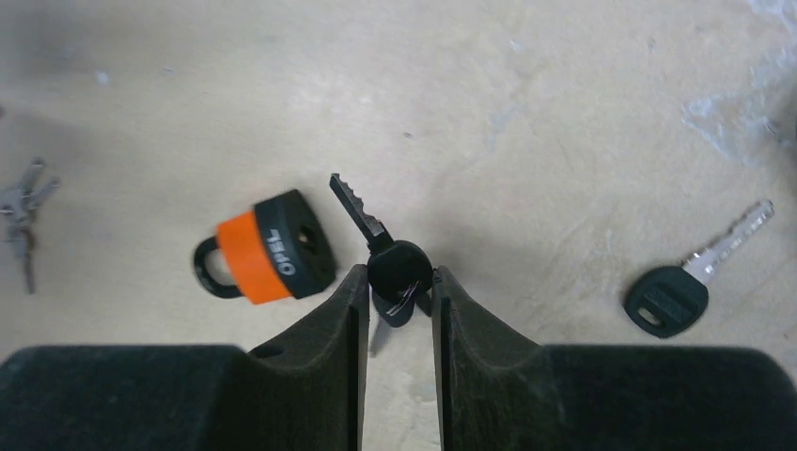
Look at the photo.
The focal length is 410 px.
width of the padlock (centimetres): 4.1
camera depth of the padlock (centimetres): 16.9
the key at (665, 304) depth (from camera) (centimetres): 15.9
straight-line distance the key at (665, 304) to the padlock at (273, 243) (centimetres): 15.9
